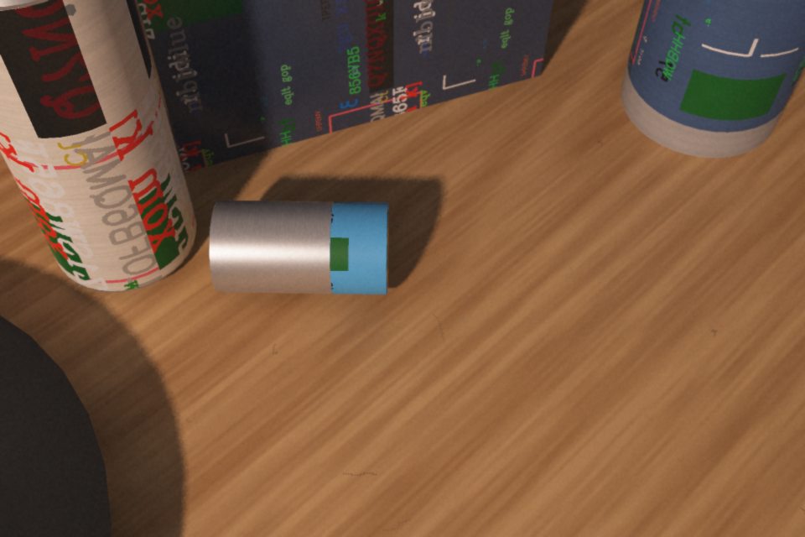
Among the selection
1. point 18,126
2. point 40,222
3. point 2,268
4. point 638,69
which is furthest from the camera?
point 638,69

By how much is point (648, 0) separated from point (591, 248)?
0.100m

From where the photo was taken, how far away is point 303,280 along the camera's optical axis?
1.024 feet

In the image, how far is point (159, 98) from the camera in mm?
290

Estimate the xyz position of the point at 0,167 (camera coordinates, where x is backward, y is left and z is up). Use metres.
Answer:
(-0.367, 0.164, 0.041)

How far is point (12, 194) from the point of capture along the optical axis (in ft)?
1.177

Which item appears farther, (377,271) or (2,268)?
(2,268)

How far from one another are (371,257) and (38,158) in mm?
109

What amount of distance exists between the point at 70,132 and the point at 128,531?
4.84 inches

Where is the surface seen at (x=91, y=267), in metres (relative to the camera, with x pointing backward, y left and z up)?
(-0.314, 0.108, 0.000)

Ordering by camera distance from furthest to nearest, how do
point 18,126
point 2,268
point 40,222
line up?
point 2,268
point 40,222
point 18,126

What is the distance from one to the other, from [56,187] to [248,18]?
0.299 ft

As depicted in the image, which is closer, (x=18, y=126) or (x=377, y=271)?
(x=18, y=126)

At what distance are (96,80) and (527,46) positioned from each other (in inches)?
7.66

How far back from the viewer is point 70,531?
10.27 inches

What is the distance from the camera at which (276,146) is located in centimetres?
37.3

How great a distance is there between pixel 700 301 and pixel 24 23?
9.50 inches

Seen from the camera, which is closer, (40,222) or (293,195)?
(40,222)

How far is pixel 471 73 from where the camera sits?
38.3 centimetres

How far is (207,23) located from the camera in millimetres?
314

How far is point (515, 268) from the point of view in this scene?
34.0 cm

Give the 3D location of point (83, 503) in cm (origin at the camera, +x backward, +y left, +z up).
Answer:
(-26.4, 9.3, -6.8)

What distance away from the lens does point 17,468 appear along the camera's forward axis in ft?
0.915
